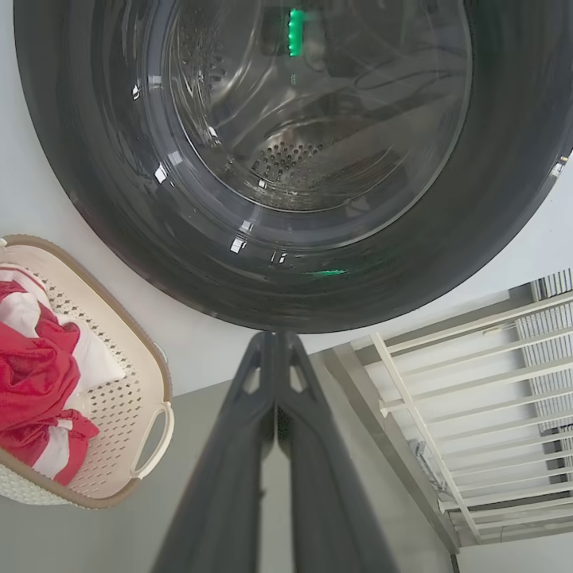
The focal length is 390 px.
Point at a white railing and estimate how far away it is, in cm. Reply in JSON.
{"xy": [496, 378], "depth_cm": 185.9}
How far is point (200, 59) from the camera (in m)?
0.384
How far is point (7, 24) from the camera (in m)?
0.335
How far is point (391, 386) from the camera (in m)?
2.035
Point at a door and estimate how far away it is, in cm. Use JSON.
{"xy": [83, 159], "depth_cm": 37.6}
